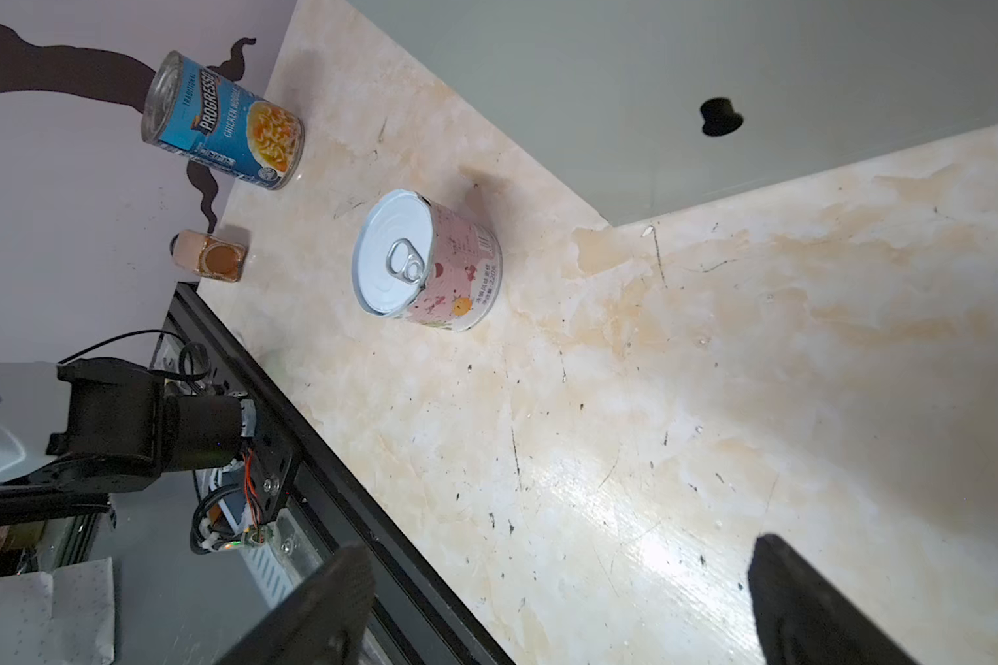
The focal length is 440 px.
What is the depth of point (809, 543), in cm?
18.1
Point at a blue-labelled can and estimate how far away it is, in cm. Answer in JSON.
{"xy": [221, 122], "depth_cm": 41.8}
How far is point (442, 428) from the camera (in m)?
0.301
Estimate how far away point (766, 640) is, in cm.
8.9
